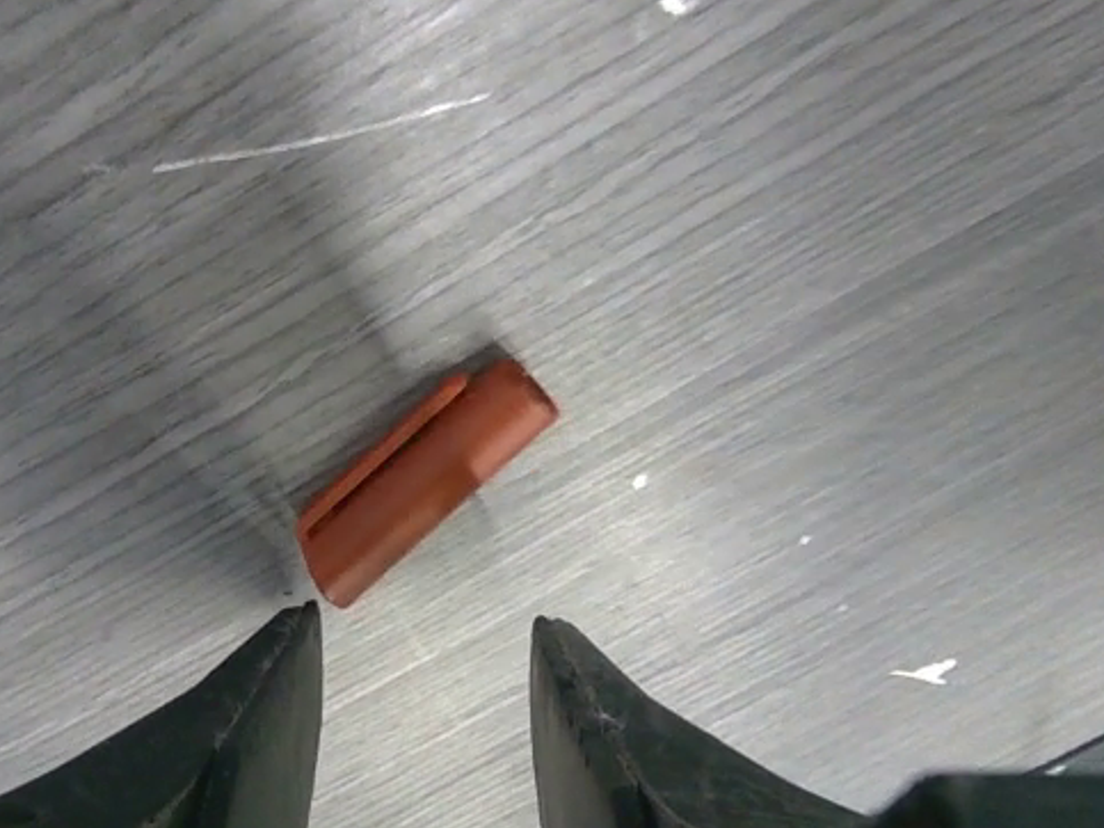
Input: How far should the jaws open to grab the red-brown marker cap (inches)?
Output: 0.6in
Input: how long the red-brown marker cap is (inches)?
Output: 1.6in
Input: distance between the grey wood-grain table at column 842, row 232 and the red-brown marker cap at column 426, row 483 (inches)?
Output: 2.7in
